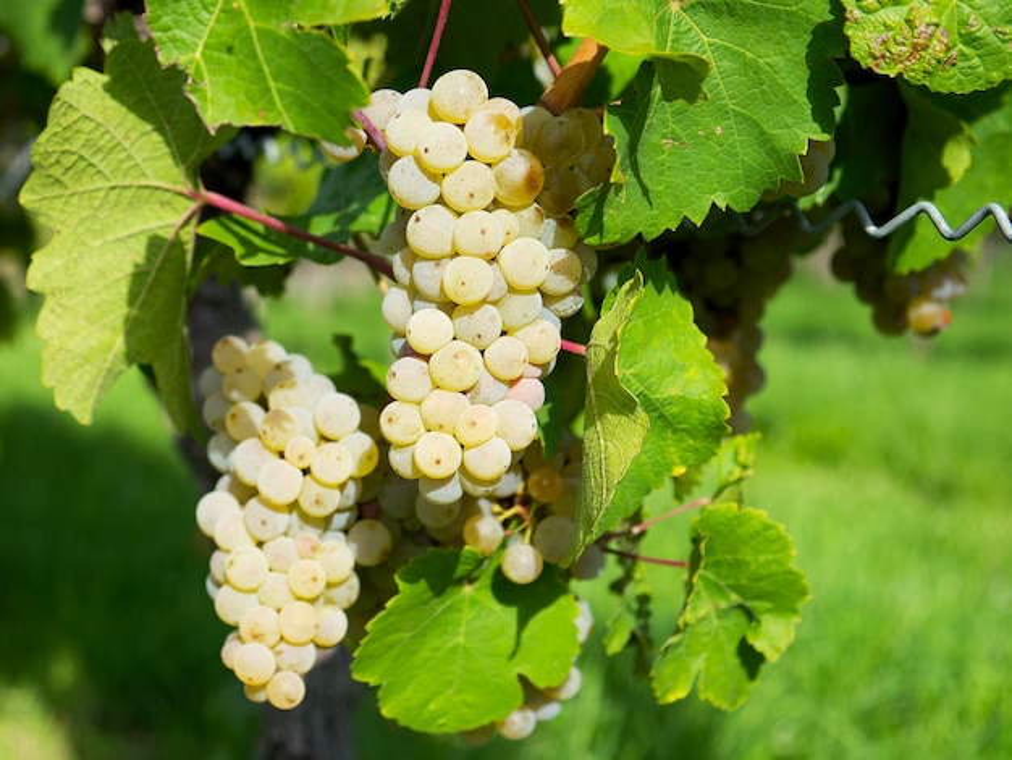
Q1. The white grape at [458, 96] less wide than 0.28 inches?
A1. nope

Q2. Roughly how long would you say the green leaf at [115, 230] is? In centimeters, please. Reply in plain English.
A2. Measured along its longest side, the green leaf at [115, 230] is about 13.1 centimeters.

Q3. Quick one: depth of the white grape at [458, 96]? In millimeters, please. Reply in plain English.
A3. From the viewpoint of this photo, the white grape at [458, 96] is 504 millimeters away.

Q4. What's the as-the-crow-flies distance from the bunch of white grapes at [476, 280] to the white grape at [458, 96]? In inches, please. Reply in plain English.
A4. The bunch of white grapes at [476, 280] and the white grape at [458, 96] are 2.1 inches apart.

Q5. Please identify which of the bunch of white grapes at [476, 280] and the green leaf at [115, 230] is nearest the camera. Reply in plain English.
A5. Comparing the bunch of white grapes at [476, 280] and the green leaf at [115, 230], the smaller distance from the camera belongs to the bunch of white grapes.

